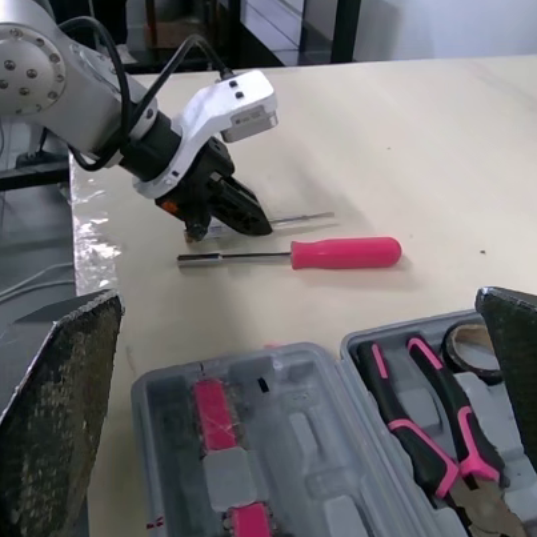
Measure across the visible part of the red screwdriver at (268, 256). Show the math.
Real size ≈ 16.9 cm
Edge pixels: (177, 261), (401, 251)
Size in the image = √((401 - 177)² + (261 - 251)²) = 224 px
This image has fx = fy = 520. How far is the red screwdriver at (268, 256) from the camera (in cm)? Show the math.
Distance from the camera = focal length × real size / size in the image = 520 × 16.9 / 224 = 39.2 cm
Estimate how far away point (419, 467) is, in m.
0.265
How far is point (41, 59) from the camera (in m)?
0.291
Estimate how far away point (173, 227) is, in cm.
43.8
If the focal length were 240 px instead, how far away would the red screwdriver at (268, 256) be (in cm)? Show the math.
Distance from the camera = focal length × real size / size in the image = 240 × 16.9 / 224 = 18.1 cm
